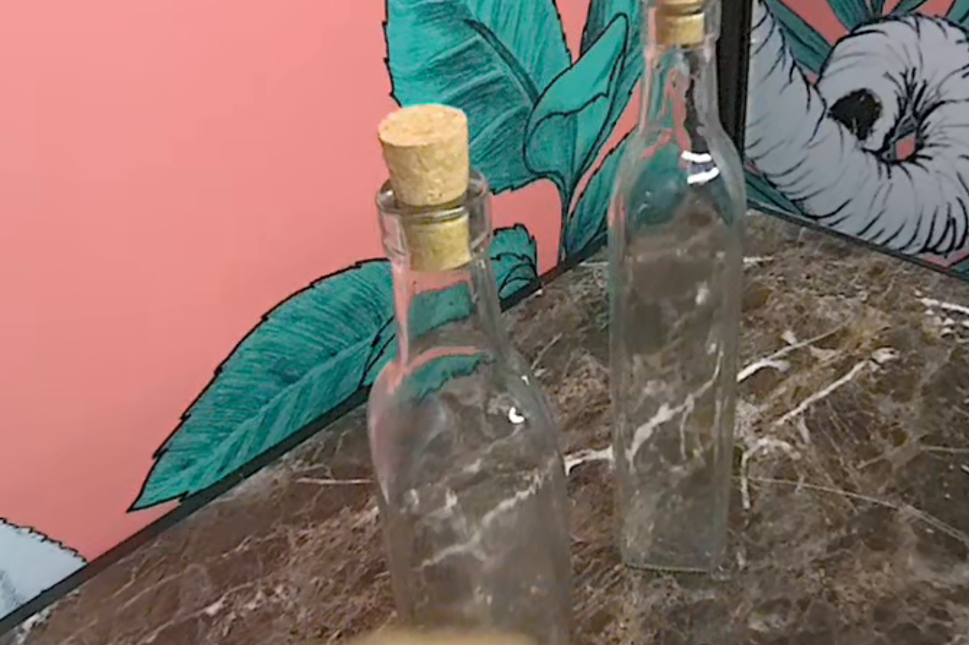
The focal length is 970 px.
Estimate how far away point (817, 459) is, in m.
0.529
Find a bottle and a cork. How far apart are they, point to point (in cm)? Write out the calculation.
Bottle: pixel (463, 420), depth ≈ 26.7 cm
Cork: pixel (425, 136), depth ≈ 23.8 cm
Difference in the image plane ≈ 6.8 cm
Depth difference = 26.7 - 23.8 = 2.9 cm
Total distance = sqrt(difference in the image plane^2 + depth difference^2) = sqrt(6.8^2 + 2.9^2) = 7.4 cm
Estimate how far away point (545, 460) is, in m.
0.279
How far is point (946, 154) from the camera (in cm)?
71.5
